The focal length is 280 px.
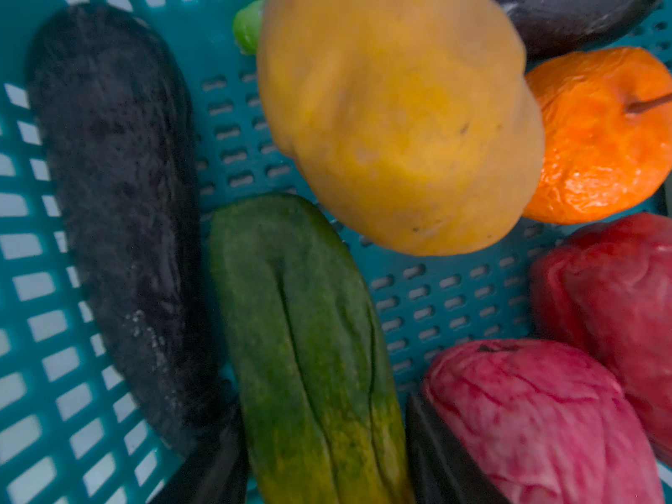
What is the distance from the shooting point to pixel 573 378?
0.08 m

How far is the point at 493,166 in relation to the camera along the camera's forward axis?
0.06 m

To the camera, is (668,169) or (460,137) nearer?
(460,137)

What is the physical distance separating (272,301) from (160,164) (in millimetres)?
49

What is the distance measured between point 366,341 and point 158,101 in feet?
0.28

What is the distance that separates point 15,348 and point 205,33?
0.11m

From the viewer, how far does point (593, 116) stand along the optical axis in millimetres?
89

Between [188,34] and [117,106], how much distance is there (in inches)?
1.90

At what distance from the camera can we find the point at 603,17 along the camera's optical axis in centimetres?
9.7

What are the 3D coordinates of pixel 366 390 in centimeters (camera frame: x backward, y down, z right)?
(-7.5, 3.4, 0.8)

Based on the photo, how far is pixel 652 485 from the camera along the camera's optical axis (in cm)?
7.5

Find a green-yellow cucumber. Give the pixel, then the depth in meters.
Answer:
(306, 326), 0.076 meters

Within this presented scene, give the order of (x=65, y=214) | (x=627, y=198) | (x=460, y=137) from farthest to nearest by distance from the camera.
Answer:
1. (x=627, y=198)
2. (x=65, y=214)
3. (x=460, y=137)

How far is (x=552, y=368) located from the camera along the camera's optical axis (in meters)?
0.09

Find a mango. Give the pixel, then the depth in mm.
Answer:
[398, 130], 53 mm

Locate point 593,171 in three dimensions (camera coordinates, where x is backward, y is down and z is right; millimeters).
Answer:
(-92, -24, 82)

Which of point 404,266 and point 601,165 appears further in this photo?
point 404,266

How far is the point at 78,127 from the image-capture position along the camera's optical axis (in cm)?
7.1

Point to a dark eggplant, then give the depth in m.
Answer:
[123,209], 0.074 m

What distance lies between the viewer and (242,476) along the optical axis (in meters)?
0.08
